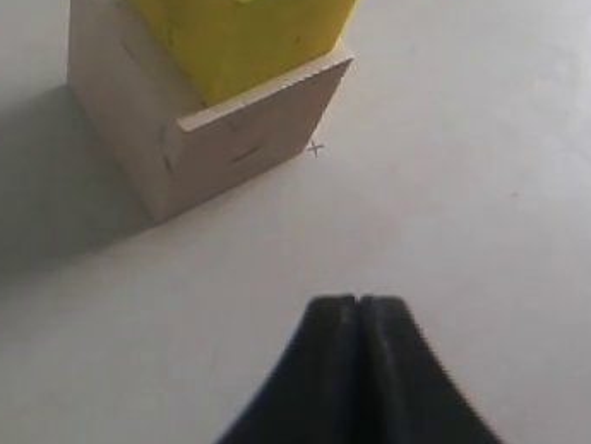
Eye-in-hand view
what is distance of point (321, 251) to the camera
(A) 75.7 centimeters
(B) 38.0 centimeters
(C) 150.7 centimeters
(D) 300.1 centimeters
B
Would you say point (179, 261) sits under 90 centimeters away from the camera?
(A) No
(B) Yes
B
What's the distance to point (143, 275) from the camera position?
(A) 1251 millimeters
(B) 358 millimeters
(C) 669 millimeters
B
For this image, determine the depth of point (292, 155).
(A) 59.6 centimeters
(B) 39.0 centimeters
B
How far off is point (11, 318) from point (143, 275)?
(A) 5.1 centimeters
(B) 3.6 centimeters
A
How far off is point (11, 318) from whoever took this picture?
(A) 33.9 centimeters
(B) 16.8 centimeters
A
